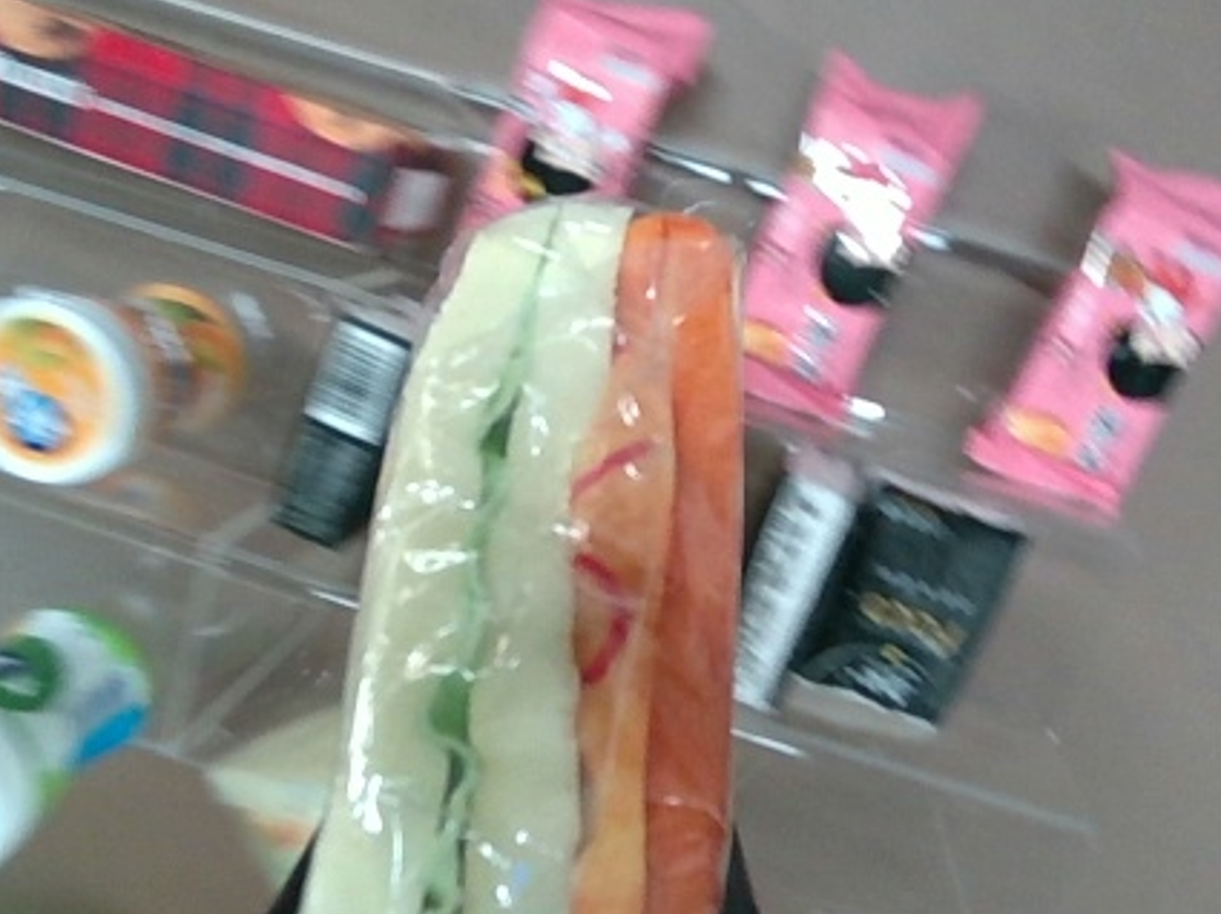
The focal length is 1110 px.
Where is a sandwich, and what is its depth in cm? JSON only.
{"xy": [538, 711], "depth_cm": 12.7}
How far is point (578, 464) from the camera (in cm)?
14.3
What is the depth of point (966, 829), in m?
0.50
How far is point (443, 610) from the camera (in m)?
0.13
